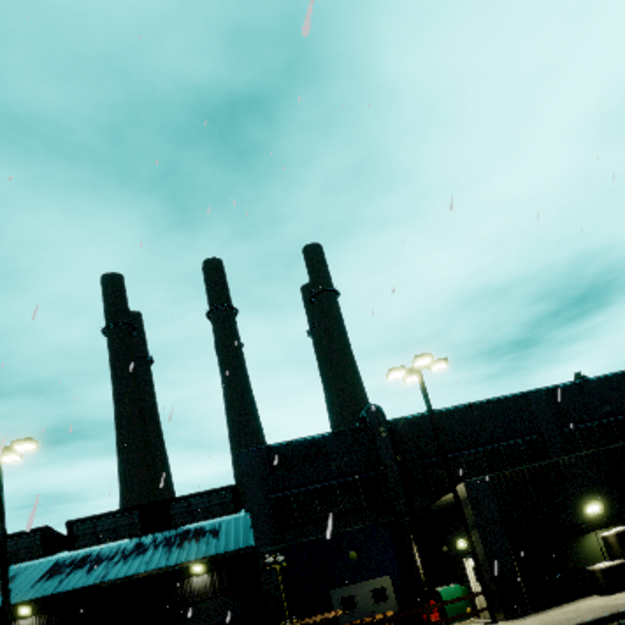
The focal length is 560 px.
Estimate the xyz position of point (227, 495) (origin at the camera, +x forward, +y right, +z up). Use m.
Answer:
(36.84, -5.65, -12.71)

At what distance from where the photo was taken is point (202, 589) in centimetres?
3115

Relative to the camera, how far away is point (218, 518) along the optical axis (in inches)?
1387

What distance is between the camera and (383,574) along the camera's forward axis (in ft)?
83.0

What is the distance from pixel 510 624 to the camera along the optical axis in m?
16.7

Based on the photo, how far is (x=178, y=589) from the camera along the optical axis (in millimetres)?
31111

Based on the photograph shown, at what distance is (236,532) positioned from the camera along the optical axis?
1171 inches

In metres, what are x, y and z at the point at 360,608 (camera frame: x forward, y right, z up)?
(24.60, 2.31, -14.19)

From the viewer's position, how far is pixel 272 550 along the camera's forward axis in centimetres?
2549

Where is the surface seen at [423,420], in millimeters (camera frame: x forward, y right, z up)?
(29203, 6059, -6050)

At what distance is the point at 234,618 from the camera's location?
3064cm

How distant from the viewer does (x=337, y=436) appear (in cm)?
2859
